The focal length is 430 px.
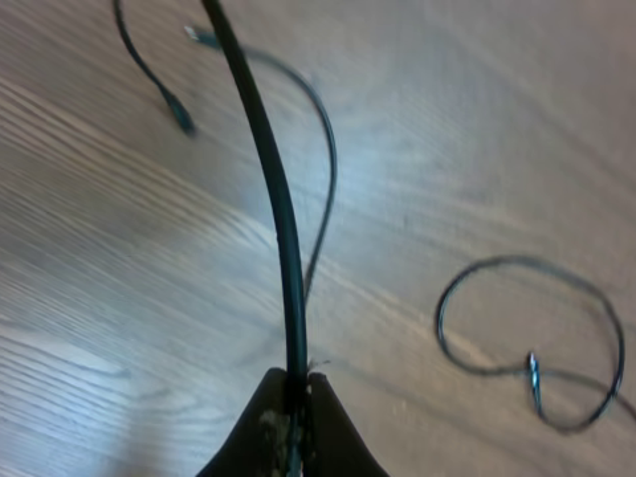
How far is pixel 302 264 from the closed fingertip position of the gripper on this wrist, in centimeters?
27.2

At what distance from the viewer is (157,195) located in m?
0.330

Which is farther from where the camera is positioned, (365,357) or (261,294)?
(365,357)

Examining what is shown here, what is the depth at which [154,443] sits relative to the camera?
1.212 ft

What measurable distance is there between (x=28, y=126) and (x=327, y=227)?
0.780ft

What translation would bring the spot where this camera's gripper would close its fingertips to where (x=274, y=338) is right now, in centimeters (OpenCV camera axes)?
(-3.3, 5.3, 27.9)

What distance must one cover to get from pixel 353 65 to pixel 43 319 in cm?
31.8

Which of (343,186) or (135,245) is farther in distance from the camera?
(343,186)

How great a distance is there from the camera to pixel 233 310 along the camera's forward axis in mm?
362

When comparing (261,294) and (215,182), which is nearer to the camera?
(215,182)

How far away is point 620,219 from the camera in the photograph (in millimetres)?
428

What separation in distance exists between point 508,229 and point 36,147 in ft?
1.306

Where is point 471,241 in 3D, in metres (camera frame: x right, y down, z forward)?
(0.139, 0.003, 0.397)

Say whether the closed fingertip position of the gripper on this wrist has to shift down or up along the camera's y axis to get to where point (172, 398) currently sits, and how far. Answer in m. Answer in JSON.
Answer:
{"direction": "down", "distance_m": 0.104}

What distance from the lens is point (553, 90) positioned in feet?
1.265

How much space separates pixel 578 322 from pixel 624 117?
0.202 metres

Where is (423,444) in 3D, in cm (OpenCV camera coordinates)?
(10.5, 20.5, 43.0)

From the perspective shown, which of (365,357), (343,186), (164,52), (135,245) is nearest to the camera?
(164,52)

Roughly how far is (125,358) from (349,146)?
255mm

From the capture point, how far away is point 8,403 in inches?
13.24

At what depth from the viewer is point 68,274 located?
32.7 cm

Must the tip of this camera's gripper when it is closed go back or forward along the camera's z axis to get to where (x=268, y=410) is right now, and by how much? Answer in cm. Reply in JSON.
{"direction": "back", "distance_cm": 2.3}

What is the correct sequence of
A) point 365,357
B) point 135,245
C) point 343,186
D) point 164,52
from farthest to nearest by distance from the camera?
point 365,357 > point 343,186 > point 135,245 > point 164,52

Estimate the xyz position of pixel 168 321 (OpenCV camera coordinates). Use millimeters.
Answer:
(-123, 68, 351)

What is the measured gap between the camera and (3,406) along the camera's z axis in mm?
336

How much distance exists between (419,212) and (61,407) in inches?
13.54

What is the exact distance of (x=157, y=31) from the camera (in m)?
0.308
